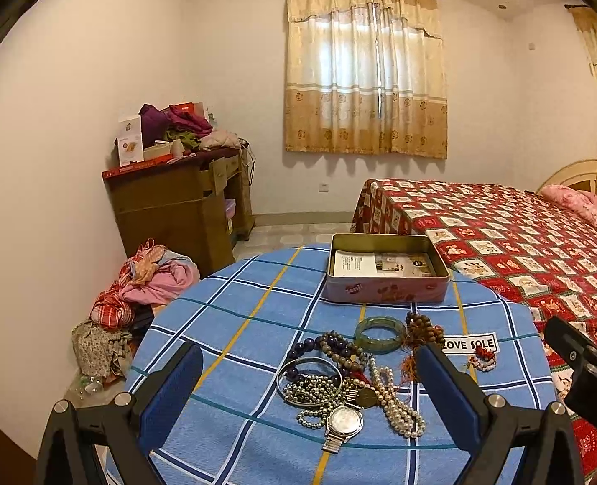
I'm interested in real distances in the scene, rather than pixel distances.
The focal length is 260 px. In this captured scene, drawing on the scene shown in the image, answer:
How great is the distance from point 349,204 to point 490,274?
195.9 cm

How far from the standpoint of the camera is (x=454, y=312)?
327 millimetres

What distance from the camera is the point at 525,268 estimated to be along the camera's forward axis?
42.3 cm

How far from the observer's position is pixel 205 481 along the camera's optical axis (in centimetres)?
13.6

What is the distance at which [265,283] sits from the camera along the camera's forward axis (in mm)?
435

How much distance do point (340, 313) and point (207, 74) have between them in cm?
234.7

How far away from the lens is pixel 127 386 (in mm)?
226

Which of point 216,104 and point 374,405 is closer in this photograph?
point 374,405

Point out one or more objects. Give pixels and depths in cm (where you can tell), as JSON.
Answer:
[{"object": "dark bead bracelet", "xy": [340, 348]}, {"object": "brown desk", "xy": [177, 204], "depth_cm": 114.5}, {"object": "thin metal bangle", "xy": [308, 380]}, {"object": "pearl necklace", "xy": [394, 401]}, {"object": "green jade bangle", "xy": [380, 334]}, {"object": "blue checked tablecloth", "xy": [239, 468], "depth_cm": 15.3}]

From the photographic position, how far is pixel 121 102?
1063 millimetres

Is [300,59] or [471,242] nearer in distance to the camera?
[471,242]

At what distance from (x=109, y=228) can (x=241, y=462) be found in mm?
1381

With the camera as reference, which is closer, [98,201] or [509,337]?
[509,337]

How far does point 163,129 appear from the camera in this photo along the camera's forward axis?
3.957 ft

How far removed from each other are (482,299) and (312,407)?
315 millimetres

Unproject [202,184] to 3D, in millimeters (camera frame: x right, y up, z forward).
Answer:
(-446, 280, 1130)

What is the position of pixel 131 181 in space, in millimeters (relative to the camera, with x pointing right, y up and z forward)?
(-841, 332, 1082)

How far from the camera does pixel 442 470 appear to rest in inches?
4.99
